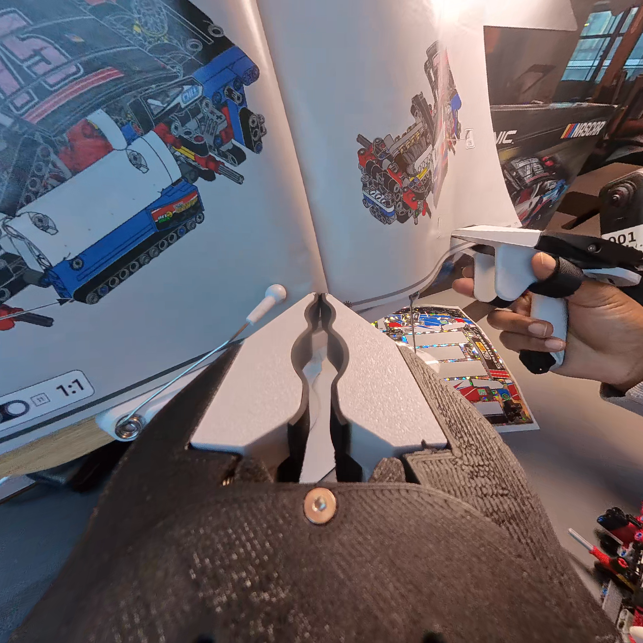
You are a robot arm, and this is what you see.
3D distance between the open white paper instruction booklet at [313, 146] and the shiny holographic sticker sheet at [455, 362] (centimetres): 30.5
deeper of the grey worktop at [556, 462] and the open white paper instruction booklet at [313, 146]: grey worktop
farther from viewpoint the surface at [27, 512] vs the shiny holographic sticker sheet at [455, 362]: shiny holographic sticker sheet at [455, 362]
the grey worktop at [556, 462] → the surface at [101, 453] length (centimetres): 44.4
measured distance the surface at [48, 548] to the surface at [483, 61] (centimetres): 53.2
the surface at [581, 492] distance from lens (centimetres): 25.0
deeper object, the surface at [424, 138] vs the surface at [99, 51]: surface at [424, 138]
